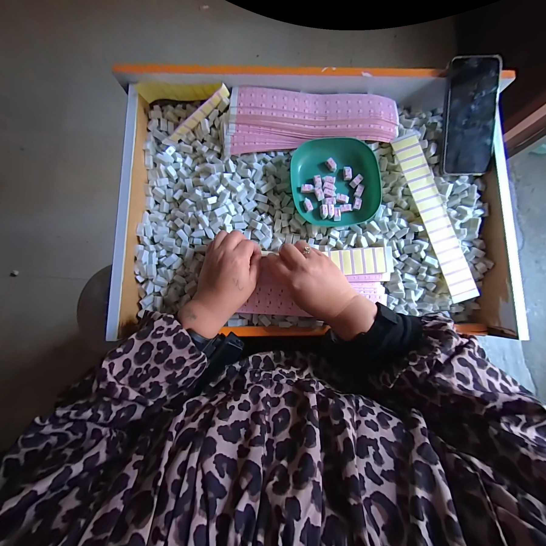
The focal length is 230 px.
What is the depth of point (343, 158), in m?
0.351
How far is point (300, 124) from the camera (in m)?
0.363
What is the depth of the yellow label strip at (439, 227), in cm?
35.8
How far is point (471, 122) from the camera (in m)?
0.352
